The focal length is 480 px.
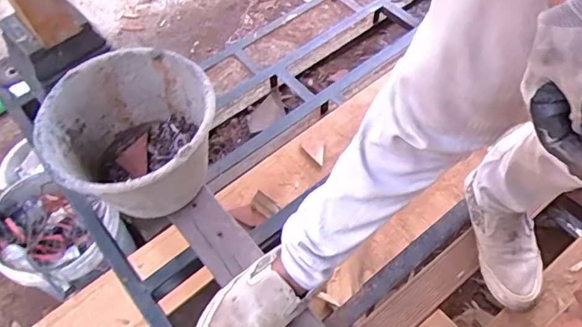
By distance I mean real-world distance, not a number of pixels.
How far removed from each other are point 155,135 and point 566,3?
0.73 metres

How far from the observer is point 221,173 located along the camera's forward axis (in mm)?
1348

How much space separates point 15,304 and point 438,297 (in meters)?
1.09

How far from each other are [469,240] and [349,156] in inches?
17.03

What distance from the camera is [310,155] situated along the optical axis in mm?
1347

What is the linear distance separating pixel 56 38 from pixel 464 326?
4.163 ft

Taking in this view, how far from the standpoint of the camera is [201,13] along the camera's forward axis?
79.94 inches

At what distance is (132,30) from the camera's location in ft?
6.09

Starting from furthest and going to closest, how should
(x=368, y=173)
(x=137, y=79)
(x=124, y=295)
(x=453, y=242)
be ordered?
(x=124, y=295), (x=453, y=242), (x=137, y=79), (x=368, y=173)

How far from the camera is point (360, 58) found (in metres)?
1.98

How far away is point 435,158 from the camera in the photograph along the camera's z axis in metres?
0.57

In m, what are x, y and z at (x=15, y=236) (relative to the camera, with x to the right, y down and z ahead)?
(-0.606, 0.160, 1.046)

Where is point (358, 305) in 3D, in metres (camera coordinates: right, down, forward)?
(0.129, 0.271, 0.911)

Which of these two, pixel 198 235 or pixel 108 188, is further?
pixel 198 235

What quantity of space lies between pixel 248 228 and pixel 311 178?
0.732 ft

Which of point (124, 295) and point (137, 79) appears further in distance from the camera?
point (124, 295)

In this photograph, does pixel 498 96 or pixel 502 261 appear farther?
pixel 502 261

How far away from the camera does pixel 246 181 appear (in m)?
1.29

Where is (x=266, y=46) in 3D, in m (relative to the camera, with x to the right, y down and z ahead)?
(-0.099, -0.477, 1.934)

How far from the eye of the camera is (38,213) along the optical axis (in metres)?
1.13

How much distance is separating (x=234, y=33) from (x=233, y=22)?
0.08m

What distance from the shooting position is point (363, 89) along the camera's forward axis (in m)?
1.58

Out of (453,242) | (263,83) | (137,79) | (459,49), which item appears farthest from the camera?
(263,83)
